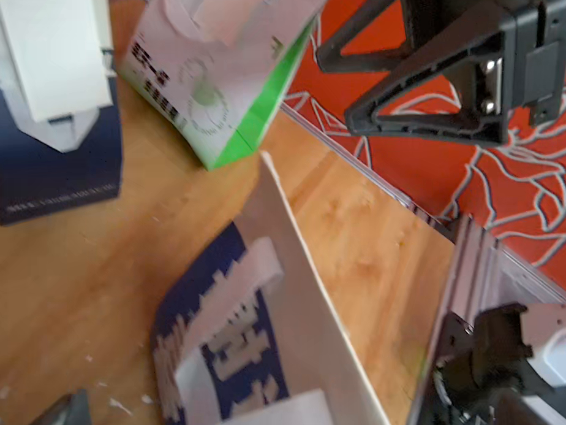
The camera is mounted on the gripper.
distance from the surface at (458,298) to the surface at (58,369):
53.6 cm
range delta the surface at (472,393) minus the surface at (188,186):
-8.3 cm
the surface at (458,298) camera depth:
64.0 cm
